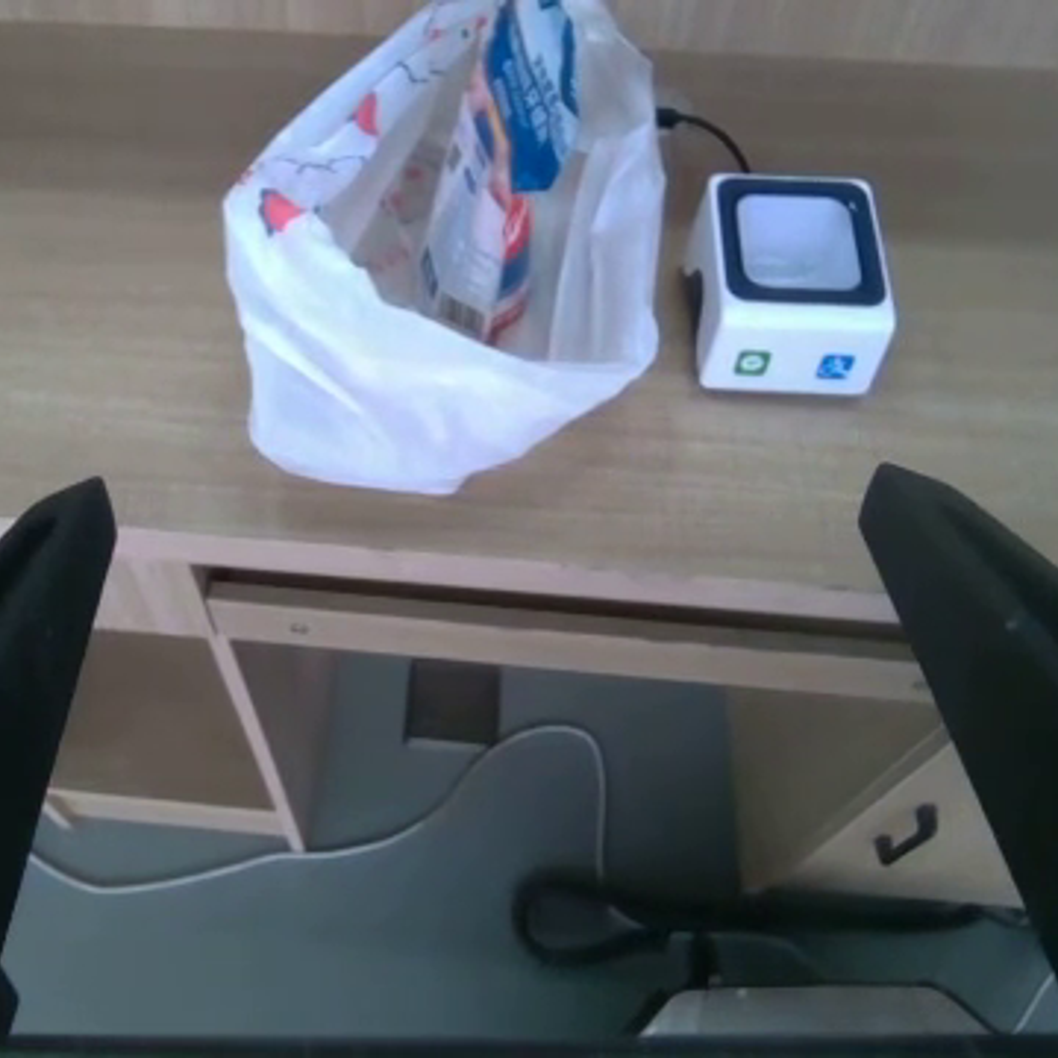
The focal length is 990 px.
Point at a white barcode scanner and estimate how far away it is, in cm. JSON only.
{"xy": [783, 268], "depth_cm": 50.2}
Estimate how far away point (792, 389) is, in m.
0.520
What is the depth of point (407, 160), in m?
0.529
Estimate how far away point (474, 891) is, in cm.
104.6
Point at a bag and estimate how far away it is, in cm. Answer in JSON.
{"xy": [398, 407], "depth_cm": 44.4}
